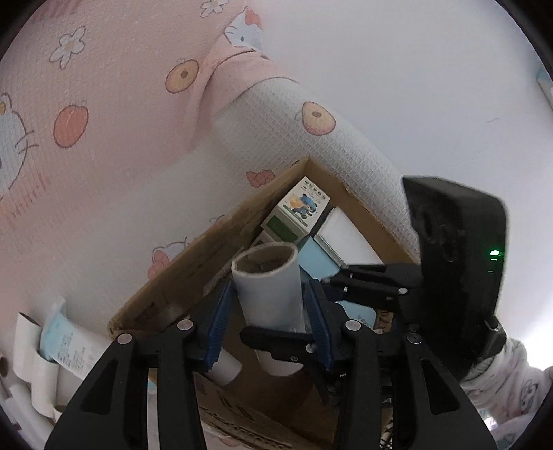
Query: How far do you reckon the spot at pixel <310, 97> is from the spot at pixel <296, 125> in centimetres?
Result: 5.8 cm.
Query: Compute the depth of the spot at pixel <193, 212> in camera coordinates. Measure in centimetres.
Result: 36.9 cm.
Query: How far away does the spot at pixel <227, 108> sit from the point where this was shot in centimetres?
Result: 30.4 cm.
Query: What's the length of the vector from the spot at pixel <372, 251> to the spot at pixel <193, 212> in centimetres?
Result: 31.3 cm.
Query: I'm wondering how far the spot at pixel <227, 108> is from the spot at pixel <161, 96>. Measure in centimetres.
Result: 12.5 cm.
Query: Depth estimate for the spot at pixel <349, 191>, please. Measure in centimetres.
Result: 27.9 cm.
